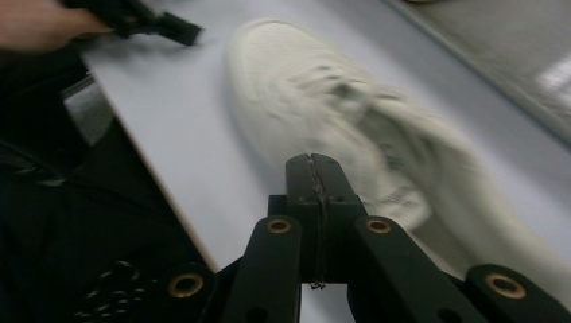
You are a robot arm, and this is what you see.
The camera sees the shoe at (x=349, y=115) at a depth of 0.200 m.
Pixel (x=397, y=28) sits 0.292 m from the camera.
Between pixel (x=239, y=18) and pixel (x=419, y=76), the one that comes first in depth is pixel (x=419, y=76).
